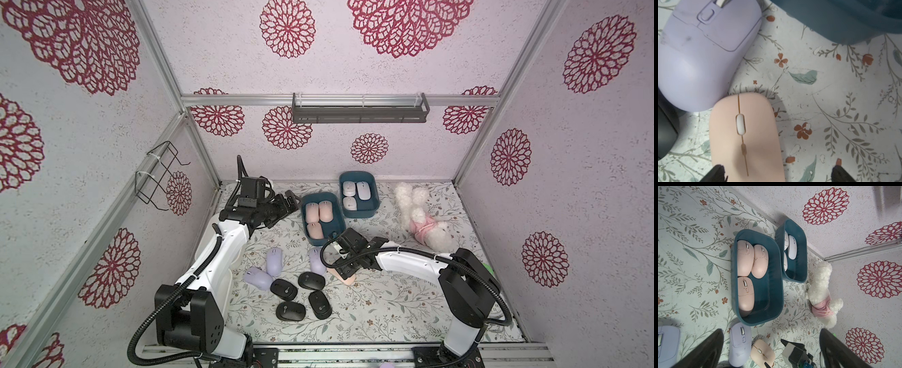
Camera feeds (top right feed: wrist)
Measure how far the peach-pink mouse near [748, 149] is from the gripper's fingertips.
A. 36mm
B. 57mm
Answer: A. 36mm
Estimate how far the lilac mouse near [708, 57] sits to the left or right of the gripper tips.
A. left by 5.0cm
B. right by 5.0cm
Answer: A. left by 5.0cm
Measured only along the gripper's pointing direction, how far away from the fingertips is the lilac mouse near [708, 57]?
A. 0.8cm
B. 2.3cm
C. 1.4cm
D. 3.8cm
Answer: D. 3.8cm
